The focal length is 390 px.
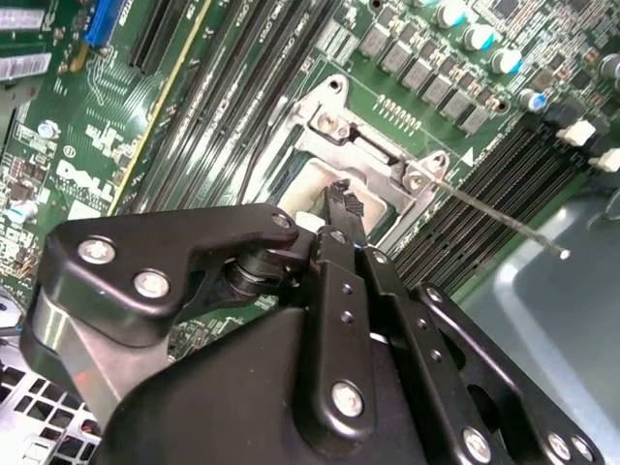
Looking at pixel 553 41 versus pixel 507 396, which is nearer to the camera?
pixel 507 396

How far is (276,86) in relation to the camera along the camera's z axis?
0.504 ft

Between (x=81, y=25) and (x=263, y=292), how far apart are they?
111 mm

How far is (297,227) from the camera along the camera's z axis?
0.133 m

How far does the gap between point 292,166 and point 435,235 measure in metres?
0.076

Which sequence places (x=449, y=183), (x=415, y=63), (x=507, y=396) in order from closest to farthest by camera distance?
(x=507, y=396) → (x=415, y=63) → (x=449, y=183)

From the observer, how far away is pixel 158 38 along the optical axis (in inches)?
5.49

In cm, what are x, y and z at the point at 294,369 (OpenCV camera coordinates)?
(-0.3, 2.7, 7.4)

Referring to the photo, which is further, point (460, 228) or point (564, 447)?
point (460, 228)

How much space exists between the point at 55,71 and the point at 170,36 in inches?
1.64

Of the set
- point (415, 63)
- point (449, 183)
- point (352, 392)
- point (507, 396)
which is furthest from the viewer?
point (449, 183)

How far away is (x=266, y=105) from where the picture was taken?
0.157 metres

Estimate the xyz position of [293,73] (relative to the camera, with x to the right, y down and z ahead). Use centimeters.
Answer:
(-0.6, -6.2, 15.1)

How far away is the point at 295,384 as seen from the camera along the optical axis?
0.232 ft

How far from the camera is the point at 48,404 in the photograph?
23.9 cm

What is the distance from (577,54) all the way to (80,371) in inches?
7.48

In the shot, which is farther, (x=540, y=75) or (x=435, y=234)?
(x=435, y=234)

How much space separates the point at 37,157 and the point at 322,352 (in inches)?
6.61

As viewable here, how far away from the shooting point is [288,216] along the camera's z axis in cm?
12.3

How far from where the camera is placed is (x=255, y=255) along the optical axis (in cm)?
11.0

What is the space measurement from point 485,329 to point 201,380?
0.521 ft

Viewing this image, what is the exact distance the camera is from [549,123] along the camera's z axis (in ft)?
0.479

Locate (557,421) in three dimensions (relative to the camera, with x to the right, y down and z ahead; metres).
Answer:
(0.059, 0.046, 0.090)
